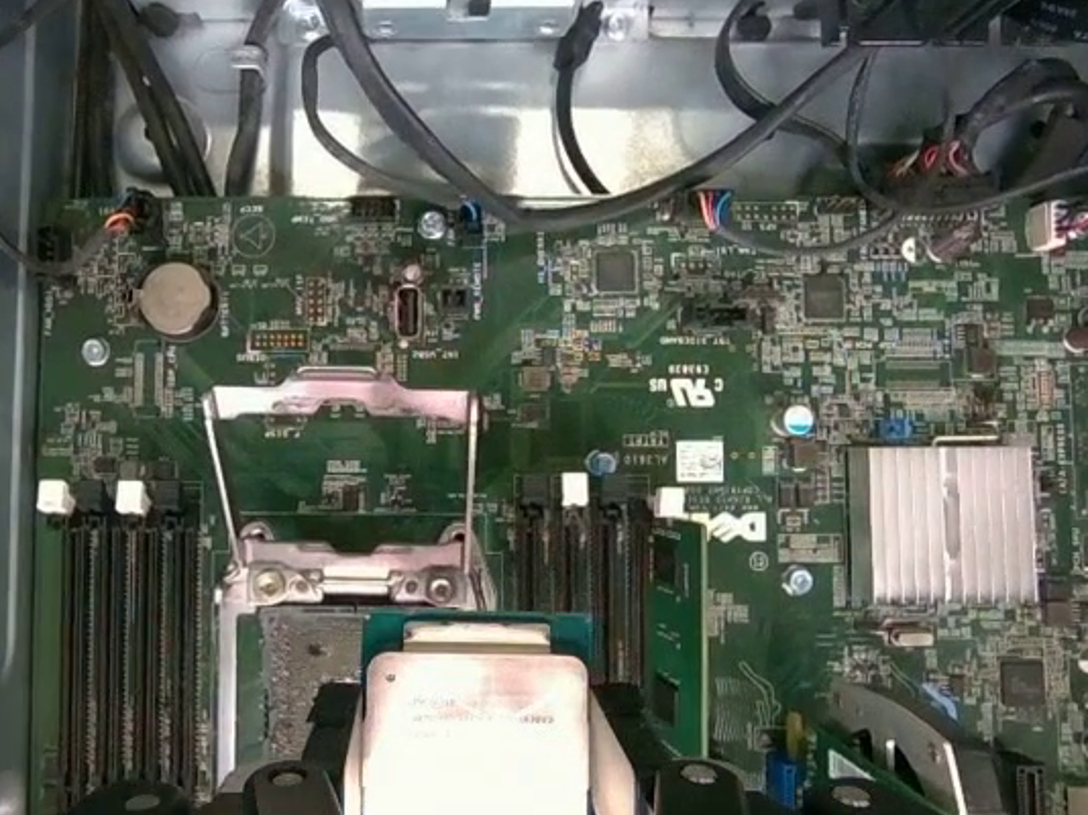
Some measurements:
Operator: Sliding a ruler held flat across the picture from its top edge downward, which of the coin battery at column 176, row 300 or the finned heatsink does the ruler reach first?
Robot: The coin battery.
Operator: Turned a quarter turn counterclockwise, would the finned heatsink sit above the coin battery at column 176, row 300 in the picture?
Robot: Yes.
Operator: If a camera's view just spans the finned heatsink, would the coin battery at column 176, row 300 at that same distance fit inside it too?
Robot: Yes.
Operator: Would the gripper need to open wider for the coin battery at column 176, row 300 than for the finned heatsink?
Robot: No.
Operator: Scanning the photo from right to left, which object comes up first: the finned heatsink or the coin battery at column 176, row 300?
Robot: The finned heatsink.
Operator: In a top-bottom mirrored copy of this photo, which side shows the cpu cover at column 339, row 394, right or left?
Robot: Left.
